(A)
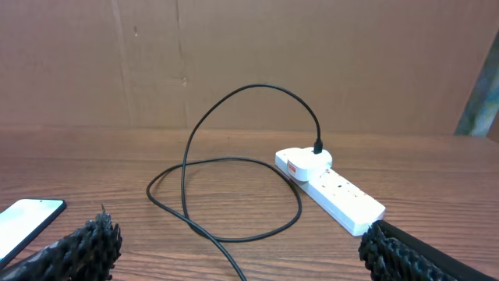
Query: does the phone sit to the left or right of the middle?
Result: left
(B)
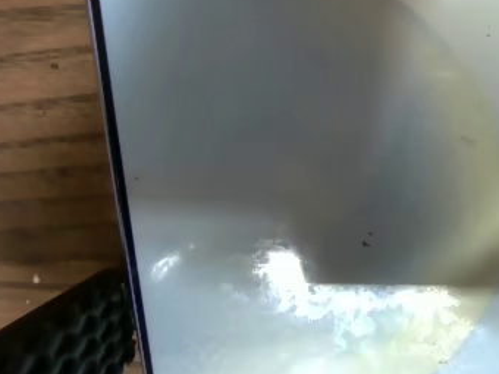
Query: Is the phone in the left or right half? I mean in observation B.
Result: right
